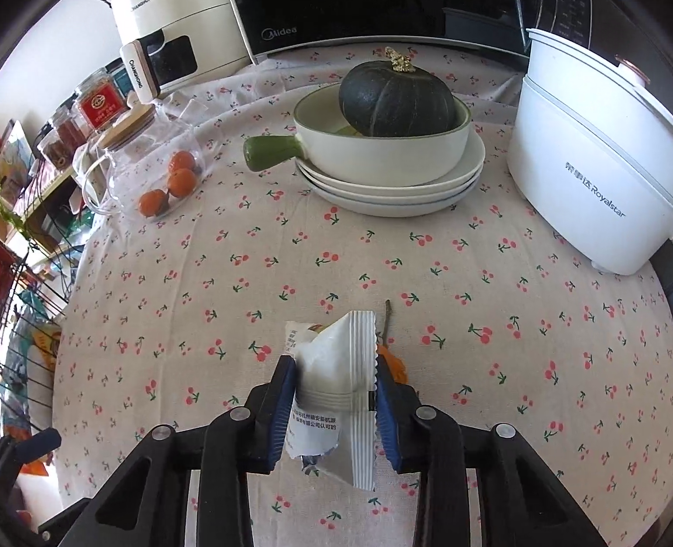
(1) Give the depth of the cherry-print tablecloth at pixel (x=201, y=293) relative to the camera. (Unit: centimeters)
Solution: 20.6
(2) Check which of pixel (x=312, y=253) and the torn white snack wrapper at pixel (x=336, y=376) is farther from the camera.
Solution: pixel (x=312, y=253)
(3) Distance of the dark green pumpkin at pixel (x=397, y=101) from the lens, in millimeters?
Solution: 162
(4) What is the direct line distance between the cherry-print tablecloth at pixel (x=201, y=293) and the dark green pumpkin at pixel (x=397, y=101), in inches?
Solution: 8.5
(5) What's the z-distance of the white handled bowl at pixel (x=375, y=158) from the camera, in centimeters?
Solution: 16.7
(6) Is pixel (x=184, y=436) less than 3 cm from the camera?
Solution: no
